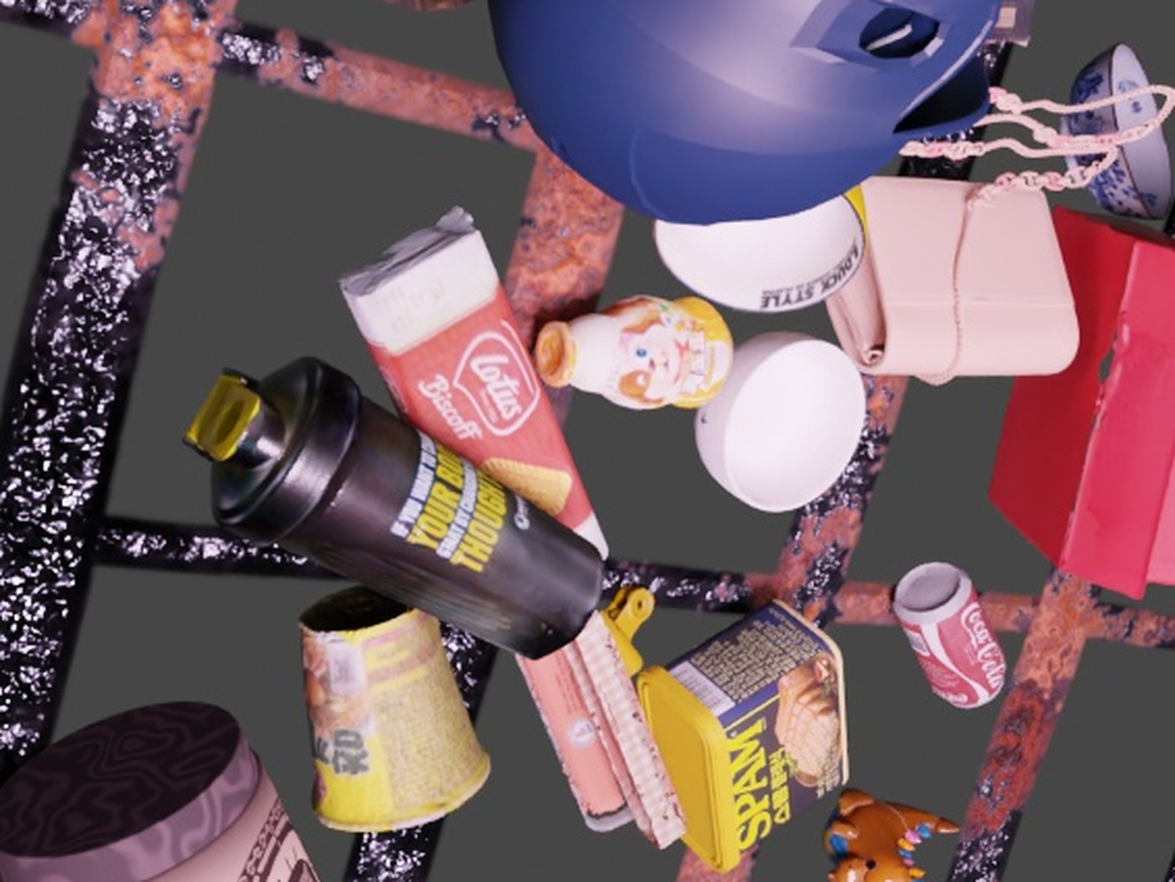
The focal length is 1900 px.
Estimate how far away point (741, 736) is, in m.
1.131
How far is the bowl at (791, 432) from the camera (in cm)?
112.8
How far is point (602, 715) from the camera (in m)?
1.089
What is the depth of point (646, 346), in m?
1.023
